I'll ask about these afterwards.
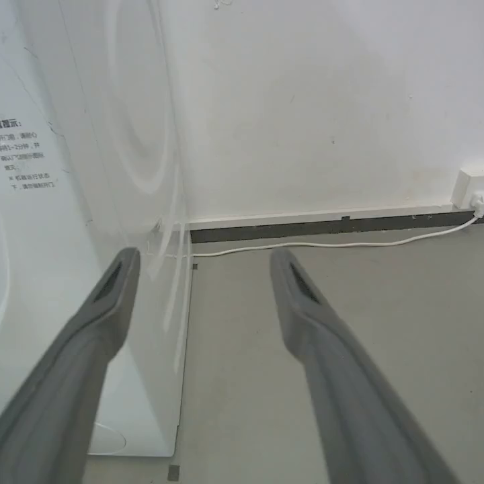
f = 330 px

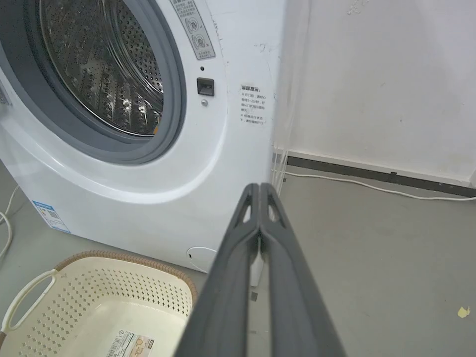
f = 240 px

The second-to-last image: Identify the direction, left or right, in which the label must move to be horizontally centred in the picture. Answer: right
